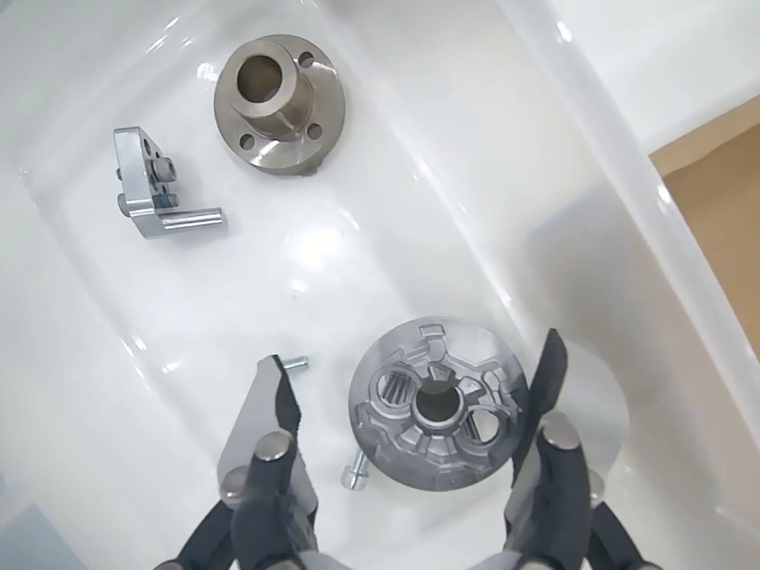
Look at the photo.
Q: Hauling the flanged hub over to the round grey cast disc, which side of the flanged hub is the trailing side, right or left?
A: left
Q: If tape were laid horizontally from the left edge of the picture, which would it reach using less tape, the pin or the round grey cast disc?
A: the pin
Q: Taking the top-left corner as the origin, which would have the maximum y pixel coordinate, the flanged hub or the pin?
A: the pin
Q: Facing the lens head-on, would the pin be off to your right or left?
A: right
